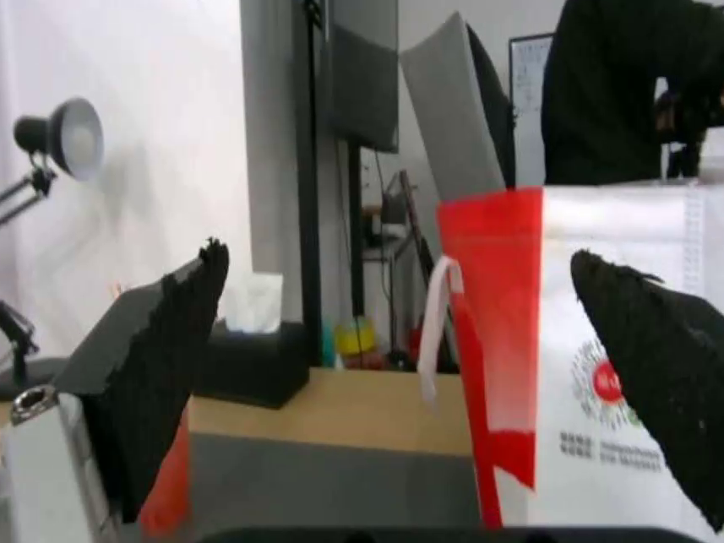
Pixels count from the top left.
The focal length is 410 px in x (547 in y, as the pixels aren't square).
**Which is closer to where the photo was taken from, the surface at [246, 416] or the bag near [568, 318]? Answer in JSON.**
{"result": "bag near [568, 318]"}

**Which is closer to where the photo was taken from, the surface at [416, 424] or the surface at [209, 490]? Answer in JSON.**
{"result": "surface at [209, 490]"}

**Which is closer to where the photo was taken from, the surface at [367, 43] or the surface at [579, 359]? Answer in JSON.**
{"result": "surface at [579, 359]"}

